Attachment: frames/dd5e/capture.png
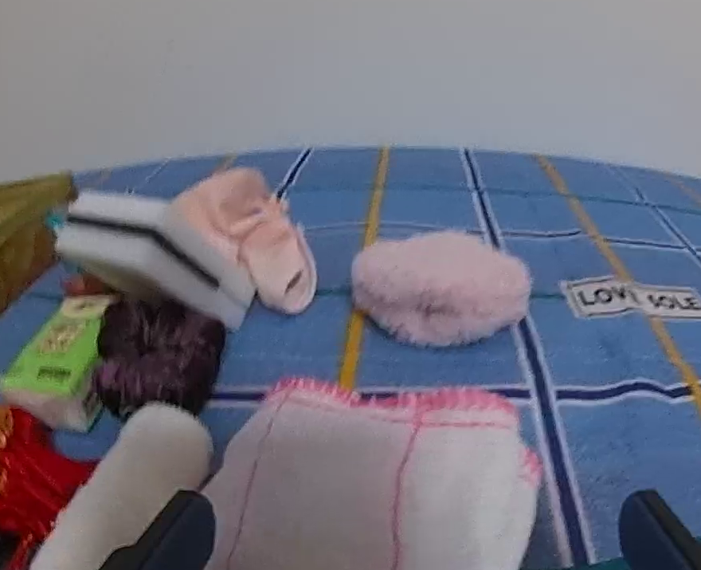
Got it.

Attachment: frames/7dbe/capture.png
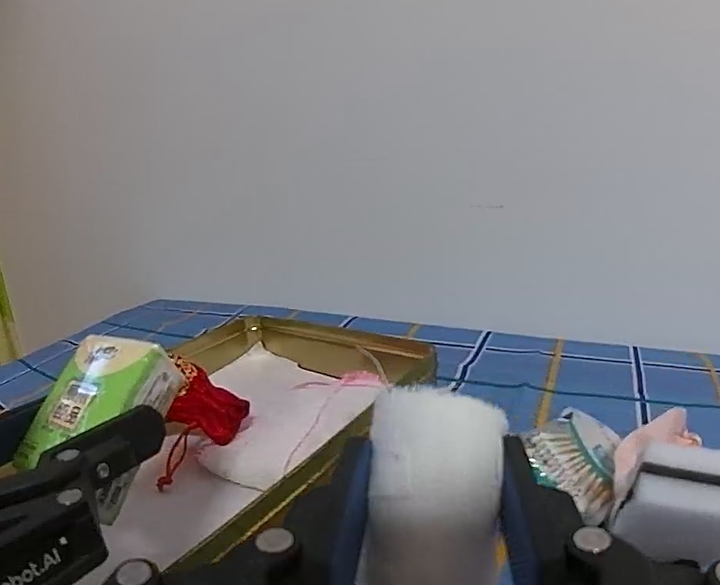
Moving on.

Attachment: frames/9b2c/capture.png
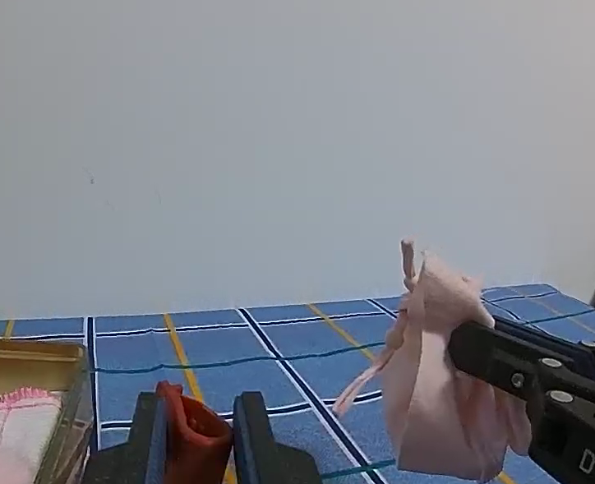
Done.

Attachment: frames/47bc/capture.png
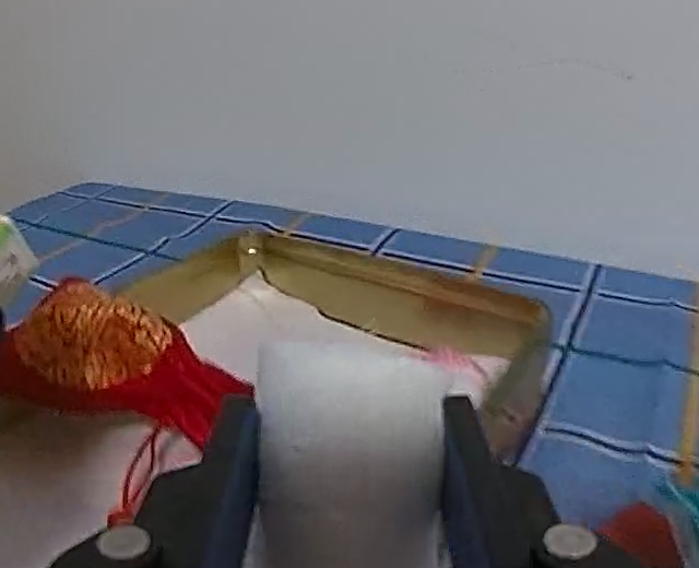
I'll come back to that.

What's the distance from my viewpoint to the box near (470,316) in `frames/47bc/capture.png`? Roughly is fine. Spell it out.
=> three hundred twenty-nine millimetres
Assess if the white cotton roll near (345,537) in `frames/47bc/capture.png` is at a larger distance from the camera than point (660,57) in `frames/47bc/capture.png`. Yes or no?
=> no
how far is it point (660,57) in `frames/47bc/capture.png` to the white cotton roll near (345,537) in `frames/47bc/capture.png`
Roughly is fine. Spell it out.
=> three hundred ninety-three millimetres
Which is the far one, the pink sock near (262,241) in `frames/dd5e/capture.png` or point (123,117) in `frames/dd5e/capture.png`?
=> point (123,117) in `frames/dd5e/capture.png`
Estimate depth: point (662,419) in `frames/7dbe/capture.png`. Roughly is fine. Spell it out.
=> two hundred eighteen millimetres
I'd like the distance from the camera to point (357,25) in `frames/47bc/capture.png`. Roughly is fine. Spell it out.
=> four hundred seventy-two millimetres
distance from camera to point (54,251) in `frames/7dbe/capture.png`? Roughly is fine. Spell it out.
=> eight hundred twelve millimetres
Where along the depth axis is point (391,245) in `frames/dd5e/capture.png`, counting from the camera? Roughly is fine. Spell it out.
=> two hundred forty-five millimetres
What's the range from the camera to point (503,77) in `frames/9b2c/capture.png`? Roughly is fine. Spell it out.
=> five hundred sixty-six millimetres
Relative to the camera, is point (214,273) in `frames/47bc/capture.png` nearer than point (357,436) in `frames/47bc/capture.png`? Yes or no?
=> no
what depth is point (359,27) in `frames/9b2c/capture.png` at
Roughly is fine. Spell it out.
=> four hundred ninety-six millimetres
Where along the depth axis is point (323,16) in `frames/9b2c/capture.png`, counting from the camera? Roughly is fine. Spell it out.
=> four hundred seventy-nine millimetres
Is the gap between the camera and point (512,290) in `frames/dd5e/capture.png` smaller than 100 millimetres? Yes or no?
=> no
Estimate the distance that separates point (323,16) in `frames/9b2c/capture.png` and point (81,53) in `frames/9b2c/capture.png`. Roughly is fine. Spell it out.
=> two hundred thirty-nine millimetres
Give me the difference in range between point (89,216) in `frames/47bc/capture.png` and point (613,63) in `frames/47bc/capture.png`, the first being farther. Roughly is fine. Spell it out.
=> one hundred eighty-seven millimetres
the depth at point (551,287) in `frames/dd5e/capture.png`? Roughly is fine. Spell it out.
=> two hundred seventy-one millimetres
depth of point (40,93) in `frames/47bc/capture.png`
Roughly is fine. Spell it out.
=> six hundred forty-four millimetres
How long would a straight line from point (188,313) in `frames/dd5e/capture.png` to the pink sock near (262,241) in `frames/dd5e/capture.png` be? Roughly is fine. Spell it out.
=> eighty-eight millimetres
